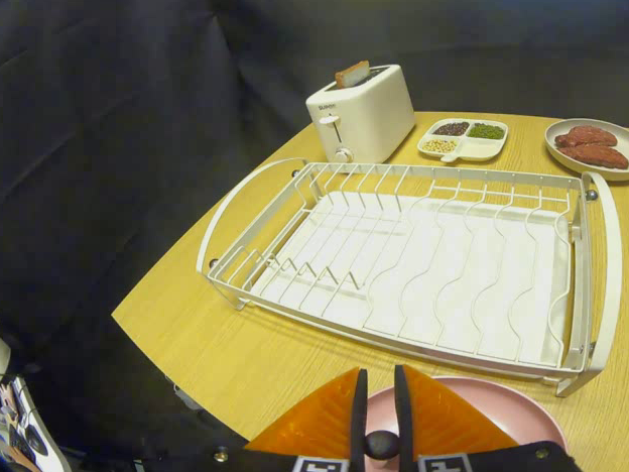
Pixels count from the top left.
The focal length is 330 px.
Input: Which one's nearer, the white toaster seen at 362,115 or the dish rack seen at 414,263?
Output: The dish rack
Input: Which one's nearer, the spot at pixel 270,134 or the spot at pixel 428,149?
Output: The spot at pixel 428,149
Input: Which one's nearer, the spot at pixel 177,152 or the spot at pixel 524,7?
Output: The spot at pixel 524,7
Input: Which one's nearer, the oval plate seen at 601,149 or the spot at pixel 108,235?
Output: The oval plate seen at 601,149
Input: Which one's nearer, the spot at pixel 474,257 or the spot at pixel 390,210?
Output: The spot at pixel 474,257
